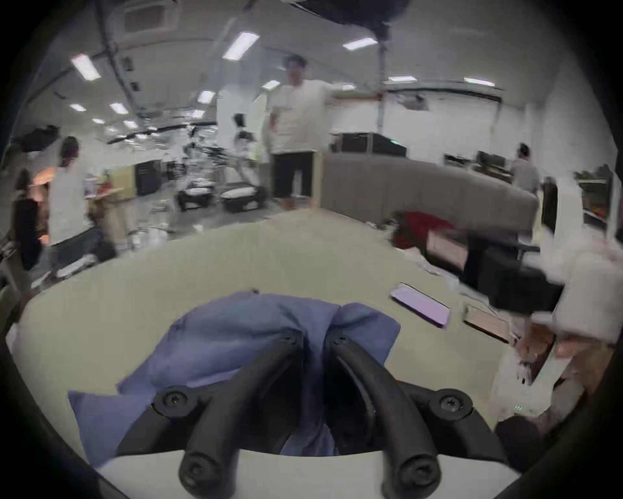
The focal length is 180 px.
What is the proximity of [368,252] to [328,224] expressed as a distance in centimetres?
28.8

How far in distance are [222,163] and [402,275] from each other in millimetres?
3544

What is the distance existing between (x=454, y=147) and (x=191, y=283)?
641.6 centimetres

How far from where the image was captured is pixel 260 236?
2.348 feet

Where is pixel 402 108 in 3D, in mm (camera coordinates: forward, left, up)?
(4367, -2940, 4573)

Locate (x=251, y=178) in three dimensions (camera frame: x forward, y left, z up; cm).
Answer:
(263.2, 93.5, 110.8)

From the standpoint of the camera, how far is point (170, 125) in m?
4.32

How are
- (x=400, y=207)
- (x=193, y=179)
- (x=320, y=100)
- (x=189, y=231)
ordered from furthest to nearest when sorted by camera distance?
(x=193, y=179) > (x=189, y=231) > (x=320, y=100) > (x=400, y=207)

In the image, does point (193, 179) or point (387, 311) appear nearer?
point (387, 311)

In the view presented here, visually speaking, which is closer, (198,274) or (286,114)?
(198,274)

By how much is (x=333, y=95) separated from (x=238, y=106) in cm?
471.0

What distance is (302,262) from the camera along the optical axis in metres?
0.56

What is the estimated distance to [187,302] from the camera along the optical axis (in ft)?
1.20

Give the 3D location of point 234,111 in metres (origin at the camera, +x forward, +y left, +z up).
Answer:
(4.046, 2.238, 4.007)

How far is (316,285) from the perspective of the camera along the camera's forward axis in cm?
45.9

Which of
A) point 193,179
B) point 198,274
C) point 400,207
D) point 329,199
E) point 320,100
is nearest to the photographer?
point 198,274

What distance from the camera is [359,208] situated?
0.89 m

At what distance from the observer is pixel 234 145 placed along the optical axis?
222.9 centimetres

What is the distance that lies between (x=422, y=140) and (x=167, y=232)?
6642 mm

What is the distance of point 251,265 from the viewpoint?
52.5 cm

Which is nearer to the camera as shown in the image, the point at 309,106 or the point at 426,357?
the point at 426,357

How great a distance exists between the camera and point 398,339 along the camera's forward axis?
31.1 cm

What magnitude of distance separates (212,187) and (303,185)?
253.0 centimetres
